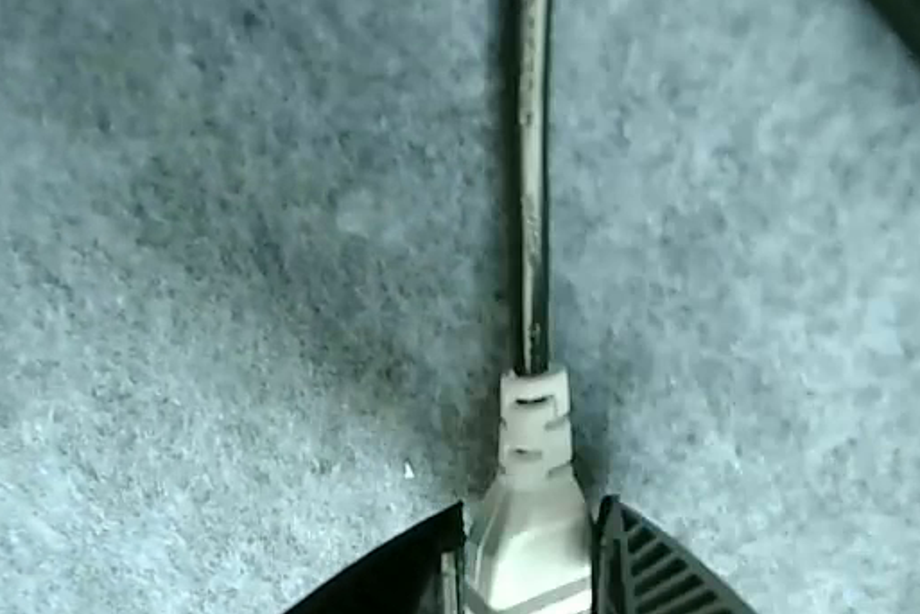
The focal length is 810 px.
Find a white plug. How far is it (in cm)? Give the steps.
Position in the image: (528, 578)
Edges: (470, 527), (590, 527)
Size in the image = 590 - 470 = 120 px
Physical size: about 1.8 cm
Distance from the camera = focal length * physical size / size in the image = 810 * 1.8 / 120 = 12.2 cm
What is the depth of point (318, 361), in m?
0.13
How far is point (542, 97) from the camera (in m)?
0.10
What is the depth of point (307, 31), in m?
0.10
